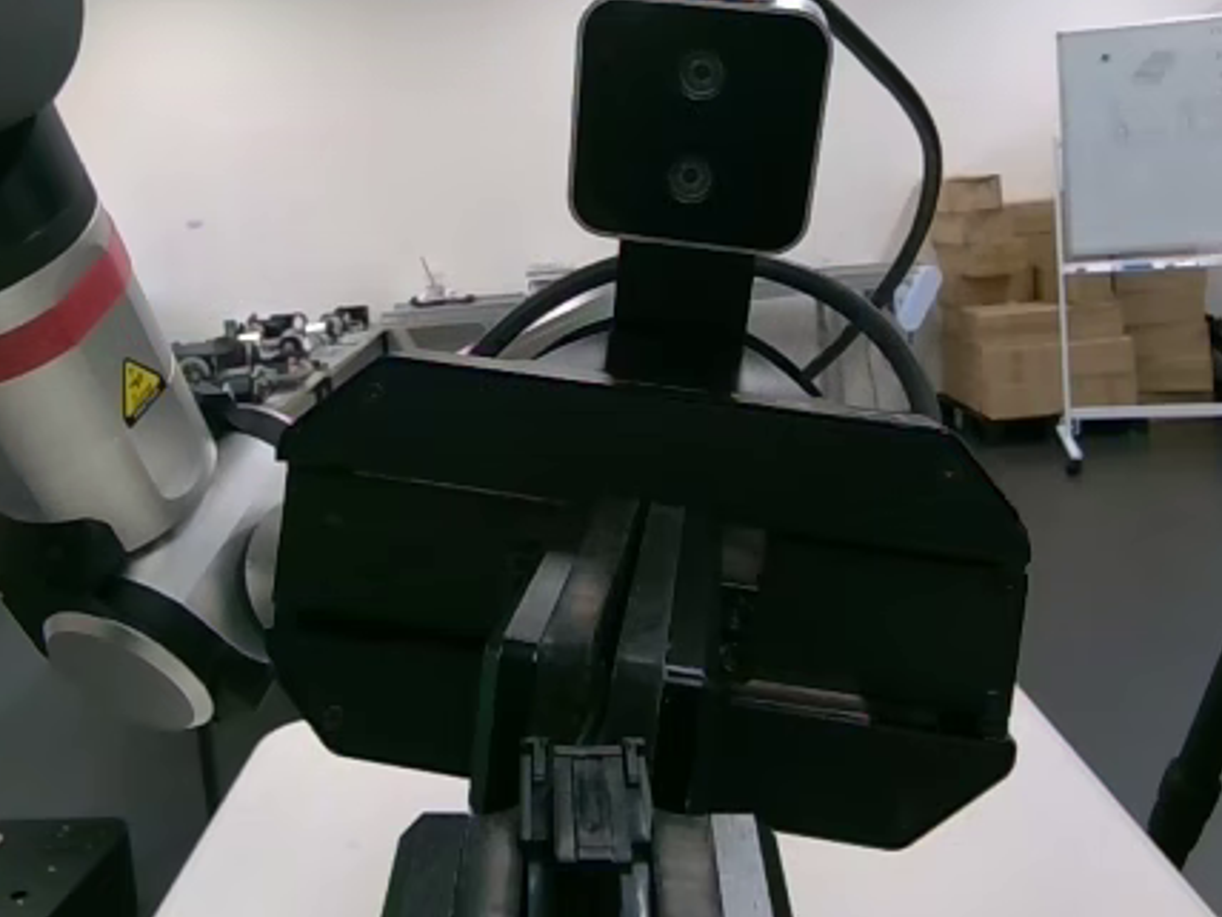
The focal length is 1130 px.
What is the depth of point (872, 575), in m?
0.173
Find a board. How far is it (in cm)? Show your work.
Location: (1157, 138)
Endpoints: (1177, 20), (1188, 251)
Span in the image = sqrt((1188 - 1177)^2 + (251 - 20)^2) = 231 px
Physical span ≈ 83.0 cm
Distance = focal length * physical span / span in the image = 1130 * 83.0 / 231 = 406.0 cm
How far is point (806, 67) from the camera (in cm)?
18.5
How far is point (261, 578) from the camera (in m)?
0.405
